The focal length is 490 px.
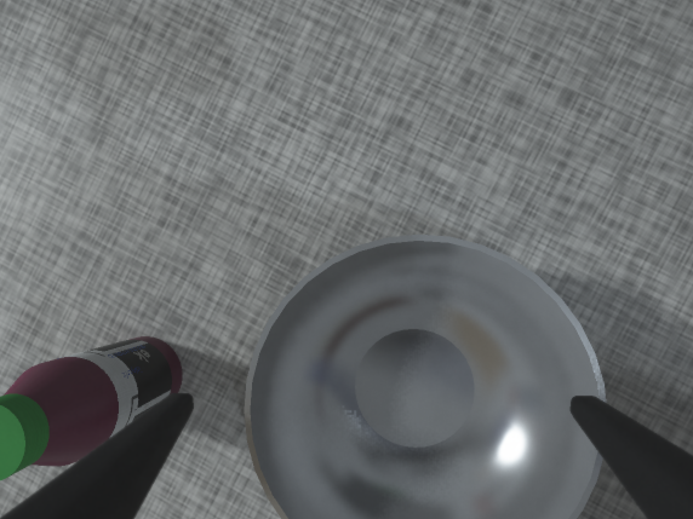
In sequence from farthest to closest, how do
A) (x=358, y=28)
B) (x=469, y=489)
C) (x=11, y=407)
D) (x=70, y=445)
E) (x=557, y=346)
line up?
(x=358, y=28) > (x=469, y=489) > (x=557, y=346) > (x=70, y=445) > (x=11, y=407)

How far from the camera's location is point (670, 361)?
10.88 inches

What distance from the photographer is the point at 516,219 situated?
0.28 metres

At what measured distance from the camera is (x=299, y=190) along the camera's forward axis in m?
0.30

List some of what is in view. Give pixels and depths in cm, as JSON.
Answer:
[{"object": "bottle", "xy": [64, 408], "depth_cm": 20.3}, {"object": "bowl", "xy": [423, 404], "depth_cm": 28.3}]

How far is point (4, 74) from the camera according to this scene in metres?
0.31

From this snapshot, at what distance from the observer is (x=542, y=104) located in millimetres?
285

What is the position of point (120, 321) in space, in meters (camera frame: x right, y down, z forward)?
(-0.140, 0.038, 0.304)

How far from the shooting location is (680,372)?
10.86 inches

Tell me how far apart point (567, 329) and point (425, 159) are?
12.2 centimetres

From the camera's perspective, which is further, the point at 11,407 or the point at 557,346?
the point at 557,346

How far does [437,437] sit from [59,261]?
255 millimetres

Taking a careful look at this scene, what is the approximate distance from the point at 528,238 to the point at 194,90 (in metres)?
0.22

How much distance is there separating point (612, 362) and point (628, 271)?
2.05 inches

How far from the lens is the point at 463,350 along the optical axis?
28.2 centimetres

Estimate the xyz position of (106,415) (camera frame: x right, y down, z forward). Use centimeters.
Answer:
(-10.7, 7.0, 21.8)

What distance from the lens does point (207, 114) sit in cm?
30.2

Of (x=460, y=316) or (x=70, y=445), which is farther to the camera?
(x=460, y=316)
